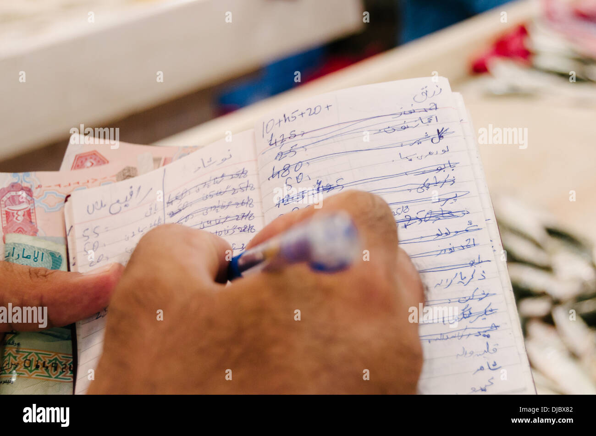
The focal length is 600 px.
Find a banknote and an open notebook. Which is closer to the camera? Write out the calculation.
Banknote: at (118, 154), depth ≈ 31.1 cm
Open notebook: at (329, 163), depth ≈ 27.9 cm
Depths: 27.9 < 31.1
Closer: open notebook
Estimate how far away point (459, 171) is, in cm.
27.0
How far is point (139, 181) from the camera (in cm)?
29.9
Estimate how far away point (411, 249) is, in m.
0.264
